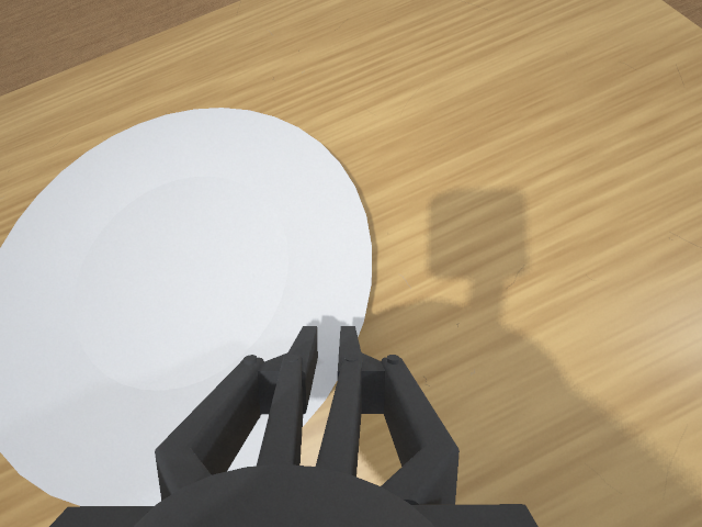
Can you tell how far the plate seen at (168, 292) is from the camera?
A) 0.197 meters B) 0.123 meters
Answer:
A
Range to the spot at pixel (195, 193)?
A) 0.378 meters B) 0.648 meters C) 0.129 meters D) 0.221 meters
Answer:
D
What distance separates the spot at pixel (328, 165) from the camera?
A) 0.205 meters B) 0.095 meters C) 0.302 meters D) 0.139 meters
Answer:
A
what depth is the spot at pixel (419, 221) at
A) 0.126 meters B) 0.505 meters C) 0.318 meters D) 0.201 meters
Answer:
D
What depth would a depth sensor at the camera report for the spot at pixel (488, 129)?
A) 0.355 meters B) 0.574 meters C) 0.220 meters D) 0.136 meters
Answer:
C
Is distance camera to the spot at pixel (635, 166) smaller than 0.1 meters?
A) No B) Yes
Answer:
A
How far away does the spot at pixel (548, 296) sit from the point where this was shot?
A) 0.293 meters B) 0.064 meters C) 0.106 meters D) 0.176 meters
Answer:
D
